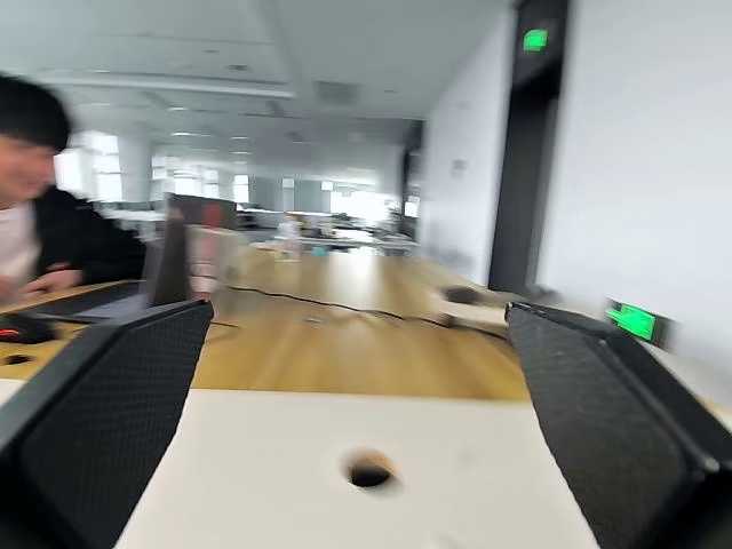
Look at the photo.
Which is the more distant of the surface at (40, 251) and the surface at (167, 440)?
the surface at (40, 251)
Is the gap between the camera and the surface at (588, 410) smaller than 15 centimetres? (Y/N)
Y
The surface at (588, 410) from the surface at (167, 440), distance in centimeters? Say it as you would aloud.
nine centimetres
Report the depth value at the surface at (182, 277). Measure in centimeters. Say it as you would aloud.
fifty-nine centimetres
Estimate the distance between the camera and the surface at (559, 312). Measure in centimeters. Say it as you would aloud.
eight centimetres
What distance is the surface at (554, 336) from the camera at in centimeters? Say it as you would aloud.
seven centimetres
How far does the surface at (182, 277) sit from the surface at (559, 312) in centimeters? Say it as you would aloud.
sixty-three centimetres
